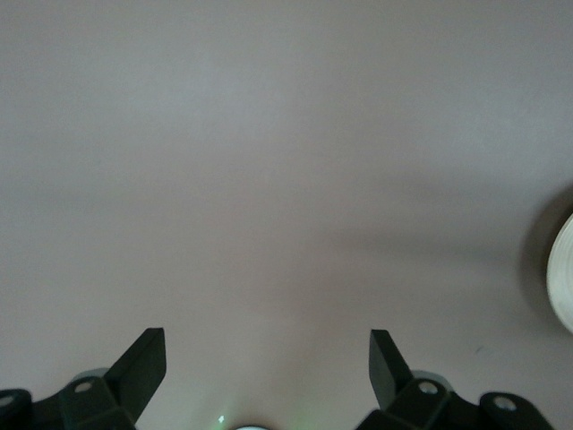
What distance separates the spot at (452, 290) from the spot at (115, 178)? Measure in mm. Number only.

622

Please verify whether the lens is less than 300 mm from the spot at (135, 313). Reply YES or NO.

NO.

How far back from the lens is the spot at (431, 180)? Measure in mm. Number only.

565

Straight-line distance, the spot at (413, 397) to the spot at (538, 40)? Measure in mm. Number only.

611

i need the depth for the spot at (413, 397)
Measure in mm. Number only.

102

